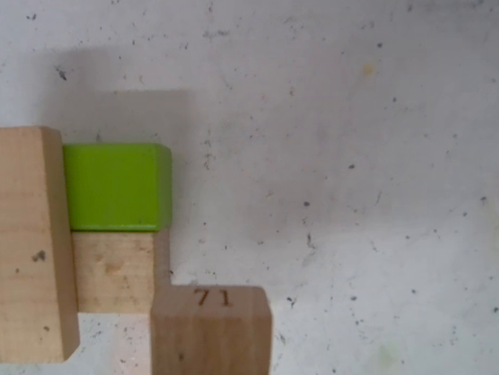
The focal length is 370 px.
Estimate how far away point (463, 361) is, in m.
0.161
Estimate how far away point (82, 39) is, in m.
0.155
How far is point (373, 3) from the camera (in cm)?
14.5
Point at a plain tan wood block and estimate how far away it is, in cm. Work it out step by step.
Pixel: (18, 157)
Edges: (15, 127), (38, 362)
Span in the image = √((38 - 15)² + (362 - 127)²) = 236 px
Physical span ≈ 7.5 cm
Distance = focal length · physical span / span in the image = 370 · 7.5 / 236 = 11.8 cm
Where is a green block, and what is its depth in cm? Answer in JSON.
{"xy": [120, 177], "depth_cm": 13.2}
